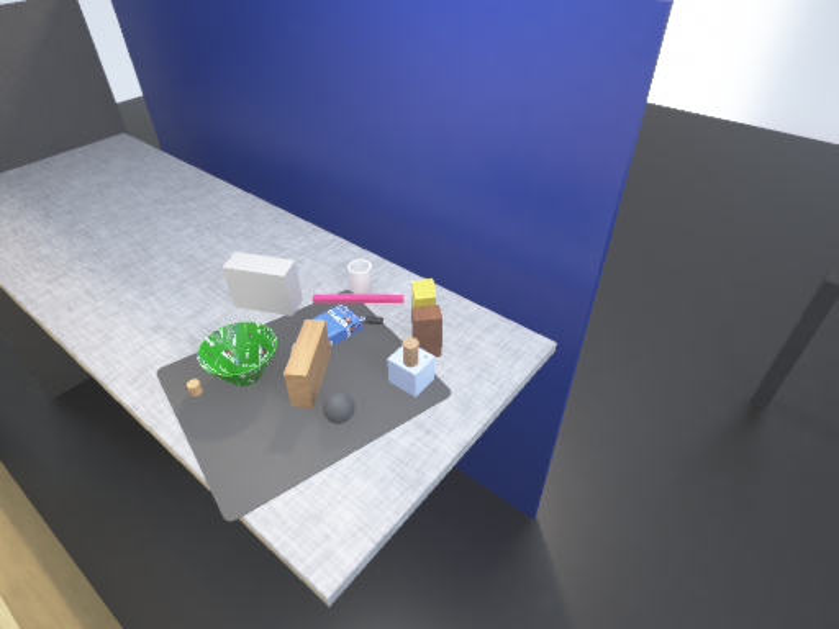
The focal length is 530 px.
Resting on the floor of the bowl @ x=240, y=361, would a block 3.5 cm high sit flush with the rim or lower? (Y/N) Y
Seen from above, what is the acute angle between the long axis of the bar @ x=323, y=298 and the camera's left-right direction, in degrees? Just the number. 1
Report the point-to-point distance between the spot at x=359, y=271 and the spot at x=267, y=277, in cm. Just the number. 22.0
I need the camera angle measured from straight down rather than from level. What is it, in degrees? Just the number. 49
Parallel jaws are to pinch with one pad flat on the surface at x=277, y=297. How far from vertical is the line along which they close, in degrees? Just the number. 90
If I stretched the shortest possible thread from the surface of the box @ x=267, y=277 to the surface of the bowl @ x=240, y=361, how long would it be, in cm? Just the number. 10.9
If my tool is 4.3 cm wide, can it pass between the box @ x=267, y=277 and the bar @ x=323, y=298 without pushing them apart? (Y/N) N
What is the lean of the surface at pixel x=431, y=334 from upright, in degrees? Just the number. 0
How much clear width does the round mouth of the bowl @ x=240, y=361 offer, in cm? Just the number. 13.8
